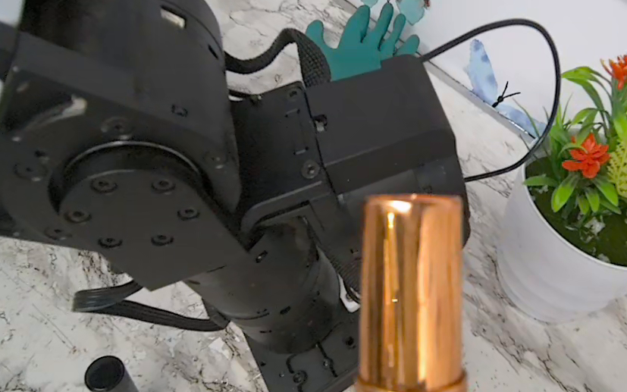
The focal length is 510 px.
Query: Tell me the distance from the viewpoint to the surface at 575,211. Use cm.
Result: 36.2cm
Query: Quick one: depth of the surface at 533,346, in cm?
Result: 39.7cm
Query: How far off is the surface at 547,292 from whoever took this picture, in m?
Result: 0.363m
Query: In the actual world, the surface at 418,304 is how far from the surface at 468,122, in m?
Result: 0.526m
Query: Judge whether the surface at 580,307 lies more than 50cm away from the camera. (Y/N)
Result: N
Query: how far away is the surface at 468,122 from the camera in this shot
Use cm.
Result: 56.2cm
